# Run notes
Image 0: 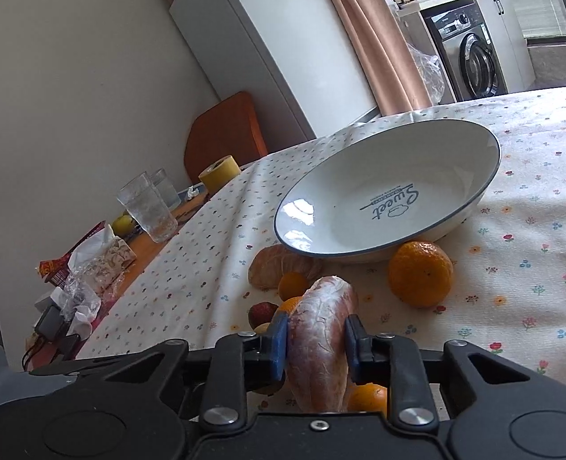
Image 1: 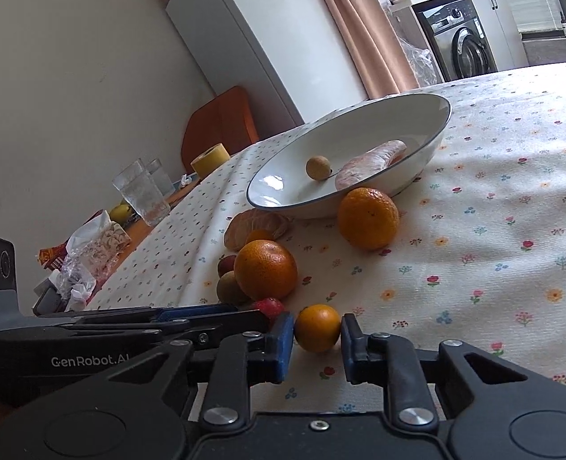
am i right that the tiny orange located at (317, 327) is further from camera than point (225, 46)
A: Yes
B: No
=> B: No
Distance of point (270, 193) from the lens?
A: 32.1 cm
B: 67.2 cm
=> A: 32.1 cm
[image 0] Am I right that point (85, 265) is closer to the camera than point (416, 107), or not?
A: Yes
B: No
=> A: Yes
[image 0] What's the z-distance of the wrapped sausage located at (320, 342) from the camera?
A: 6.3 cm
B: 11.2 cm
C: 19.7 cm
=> B: 11.2 cm
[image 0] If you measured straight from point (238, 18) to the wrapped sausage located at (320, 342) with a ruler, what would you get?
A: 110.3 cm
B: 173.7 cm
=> A: 110.3 cm
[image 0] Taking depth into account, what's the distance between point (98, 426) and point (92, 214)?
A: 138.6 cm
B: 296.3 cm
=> A: 138.6 cm
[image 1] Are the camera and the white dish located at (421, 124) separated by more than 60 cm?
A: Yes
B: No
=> B: No
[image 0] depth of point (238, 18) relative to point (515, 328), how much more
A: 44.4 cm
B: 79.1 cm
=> B: 79.1 cm
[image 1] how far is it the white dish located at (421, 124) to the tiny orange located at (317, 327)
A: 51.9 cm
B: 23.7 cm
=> B: 23.7 cm
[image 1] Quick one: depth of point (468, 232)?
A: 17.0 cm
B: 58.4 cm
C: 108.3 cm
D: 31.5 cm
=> A: 17.0 cm
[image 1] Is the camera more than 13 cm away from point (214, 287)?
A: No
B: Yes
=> B: Yes
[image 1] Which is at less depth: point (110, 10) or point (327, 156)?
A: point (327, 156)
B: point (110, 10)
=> A: point (327, 156)
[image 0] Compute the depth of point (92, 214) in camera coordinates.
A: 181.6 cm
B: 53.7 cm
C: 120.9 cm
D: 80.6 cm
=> C: 120.9 cm
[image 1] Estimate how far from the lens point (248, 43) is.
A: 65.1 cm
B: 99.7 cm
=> B: 99.7 cm
